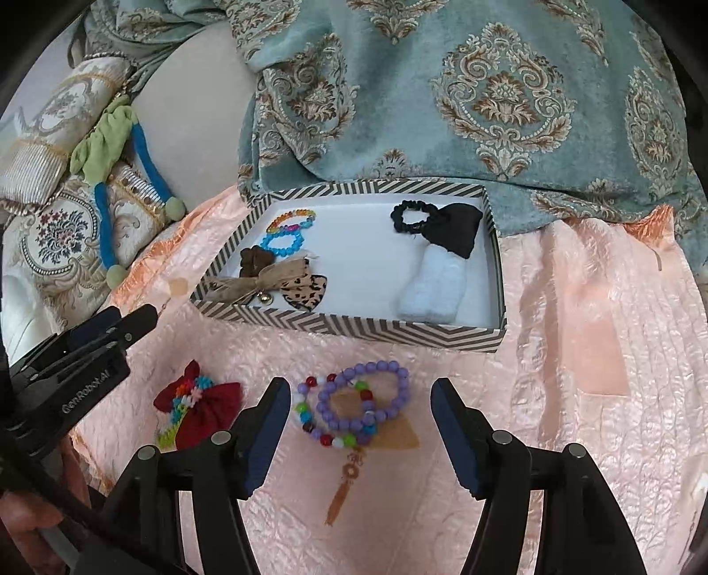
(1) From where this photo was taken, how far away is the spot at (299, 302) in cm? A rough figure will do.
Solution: Estimated at 28 centimetres.
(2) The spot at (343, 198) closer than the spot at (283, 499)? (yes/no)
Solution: no
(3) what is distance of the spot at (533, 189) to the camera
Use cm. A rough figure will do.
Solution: I'd say 31 centimetres.
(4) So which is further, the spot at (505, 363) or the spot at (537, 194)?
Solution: The spot at (537, 194).
